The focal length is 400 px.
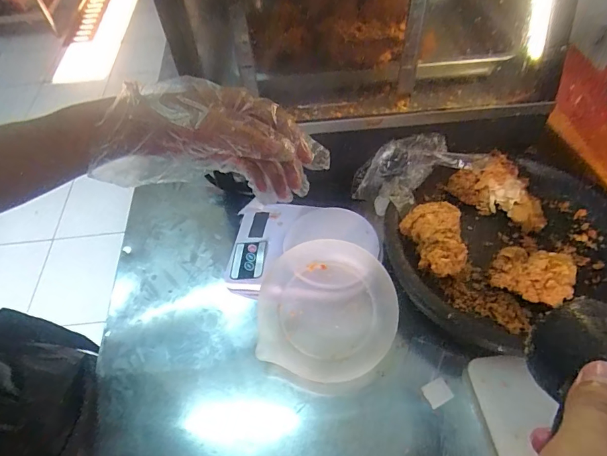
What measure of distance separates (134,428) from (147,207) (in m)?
0.300

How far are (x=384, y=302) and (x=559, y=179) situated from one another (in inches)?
11.24

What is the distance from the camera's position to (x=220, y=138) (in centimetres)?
30.7

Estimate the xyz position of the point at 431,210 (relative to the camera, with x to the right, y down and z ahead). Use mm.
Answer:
(151, -21, 469)

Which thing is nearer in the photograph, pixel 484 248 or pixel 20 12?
pixel 484 248

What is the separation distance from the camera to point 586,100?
1.820 ft

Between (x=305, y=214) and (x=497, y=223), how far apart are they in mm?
254

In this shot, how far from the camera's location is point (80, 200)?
1.542 meters

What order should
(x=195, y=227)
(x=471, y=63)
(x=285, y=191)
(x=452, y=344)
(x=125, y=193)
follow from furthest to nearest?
(x=125, y=193)
(x=195, y=227)
(x=471, y=63)
(x=452, y=344)
(x=285, y=191)

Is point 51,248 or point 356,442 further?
point 51,248

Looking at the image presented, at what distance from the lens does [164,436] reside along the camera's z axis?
427 mm

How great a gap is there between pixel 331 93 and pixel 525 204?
293 millimetres

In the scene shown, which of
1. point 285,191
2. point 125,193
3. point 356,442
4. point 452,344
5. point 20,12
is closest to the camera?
point 285,191

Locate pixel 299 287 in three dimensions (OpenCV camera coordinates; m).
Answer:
(-0.005, 0.074, 0.498)

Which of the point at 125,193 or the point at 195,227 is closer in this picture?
the point at 195,227

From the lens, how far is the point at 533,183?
1.750 feet

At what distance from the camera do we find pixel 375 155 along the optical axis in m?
0.534

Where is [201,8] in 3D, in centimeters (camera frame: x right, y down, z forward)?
(-11.6, -24.9, 45.2)

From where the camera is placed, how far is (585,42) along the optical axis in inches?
20.09

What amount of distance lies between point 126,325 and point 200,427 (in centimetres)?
16.2

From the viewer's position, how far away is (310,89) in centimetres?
55.2

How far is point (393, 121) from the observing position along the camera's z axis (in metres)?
0.529

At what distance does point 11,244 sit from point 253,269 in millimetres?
1471
